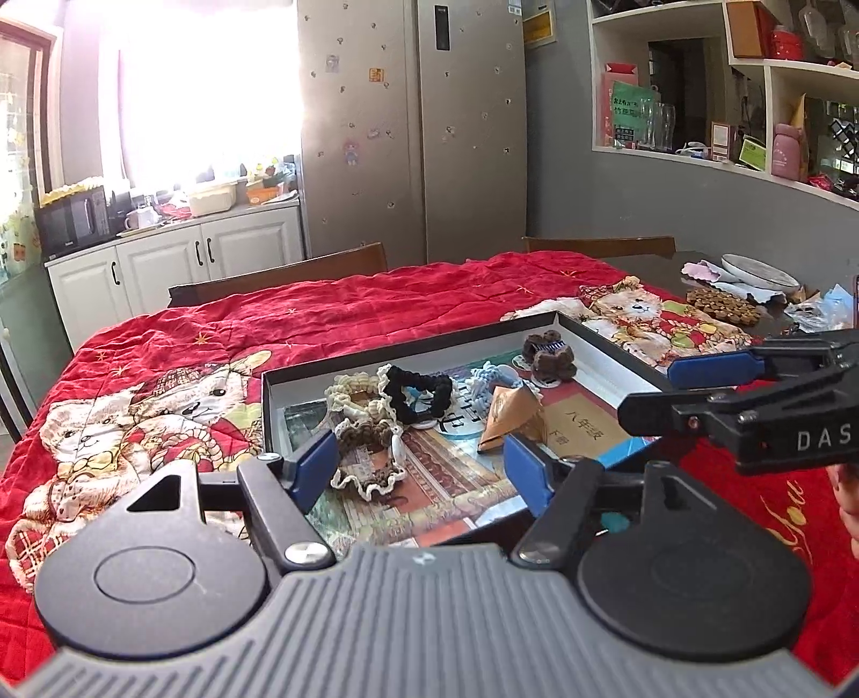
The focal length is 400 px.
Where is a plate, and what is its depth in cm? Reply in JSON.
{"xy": [758, 275], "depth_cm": 65.2}
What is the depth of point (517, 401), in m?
0.27
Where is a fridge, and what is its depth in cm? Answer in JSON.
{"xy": [413, 91], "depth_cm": 125.7}
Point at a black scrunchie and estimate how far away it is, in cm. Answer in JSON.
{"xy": [439, 386], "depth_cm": 32.1}
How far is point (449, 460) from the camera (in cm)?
28.1
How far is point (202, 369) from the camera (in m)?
0.41
